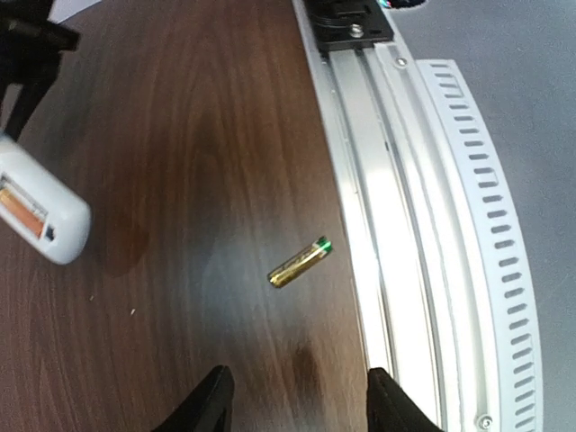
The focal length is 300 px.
Operator: To check whether a tray fits between them, you run a ruler from the golden battery at pixel 301,263 toward the remote control at pixel 61,225. Which way in the picture does it point, left or right?
(A) left
(B) right
Robot: A
Operator: A robot computes the horizontal offset from the remote control at pixel 61,225 to the golden battery at pixel 301,263 in image pixels, with x increasing rightward. Is that offset negative or positive?
(A) negative
(B) positive
Robot: B
